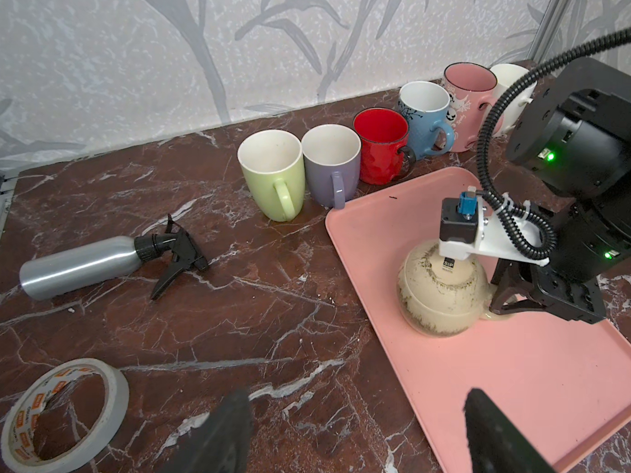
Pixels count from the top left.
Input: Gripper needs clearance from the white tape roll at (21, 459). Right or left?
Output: right
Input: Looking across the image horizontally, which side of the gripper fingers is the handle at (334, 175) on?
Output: left
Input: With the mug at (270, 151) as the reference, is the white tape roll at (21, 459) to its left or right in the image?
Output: left
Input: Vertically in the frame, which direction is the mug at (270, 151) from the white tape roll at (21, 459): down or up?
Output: up
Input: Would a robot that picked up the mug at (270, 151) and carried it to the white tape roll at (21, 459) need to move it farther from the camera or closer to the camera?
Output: closer
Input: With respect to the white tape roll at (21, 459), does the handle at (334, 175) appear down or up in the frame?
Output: up
